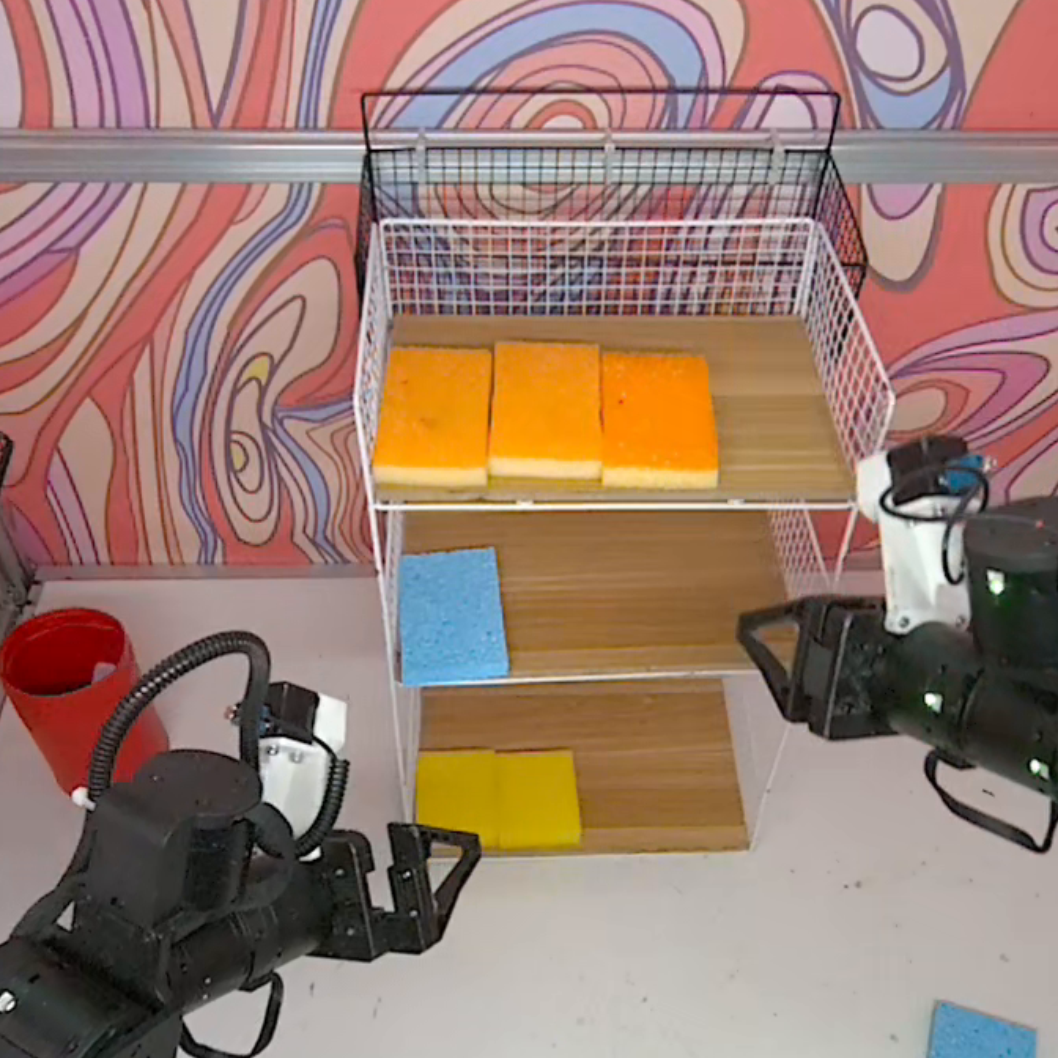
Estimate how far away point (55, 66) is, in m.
0.89
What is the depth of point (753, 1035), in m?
0.91
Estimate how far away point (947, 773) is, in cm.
108.3
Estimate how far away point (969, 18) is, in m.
0.88
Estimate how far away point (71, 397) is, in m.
1.11
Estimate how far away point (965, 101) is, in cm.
92.9
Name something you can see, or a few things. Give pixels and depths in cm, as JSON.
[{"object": "orange flat sponge", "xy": [432, 425], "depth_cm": 70.7}]
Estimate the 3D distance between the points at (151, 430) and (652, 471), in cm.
64.1
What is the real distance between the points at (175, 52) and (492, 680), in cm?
54.6
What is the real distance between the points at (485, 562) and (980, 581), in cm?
46.7
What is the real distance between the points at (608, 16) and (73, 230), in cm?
47.6
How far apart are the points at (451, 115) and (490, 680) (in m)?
0.47
